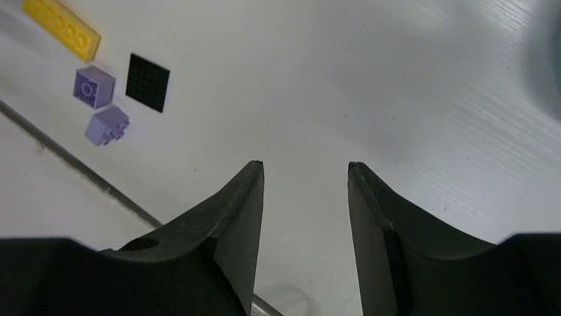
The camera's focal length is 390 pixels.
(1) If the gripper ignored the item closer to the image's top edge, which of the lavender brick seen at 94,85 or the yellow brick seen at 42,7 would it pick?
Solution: The lavender brick.
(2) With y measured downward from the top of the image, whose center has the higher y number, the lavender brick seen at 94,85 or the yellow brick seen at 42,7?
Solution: The lavender brick.
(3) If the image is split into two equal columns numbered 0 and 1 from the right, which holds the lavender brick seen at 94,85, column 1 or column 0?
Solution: Column 1.
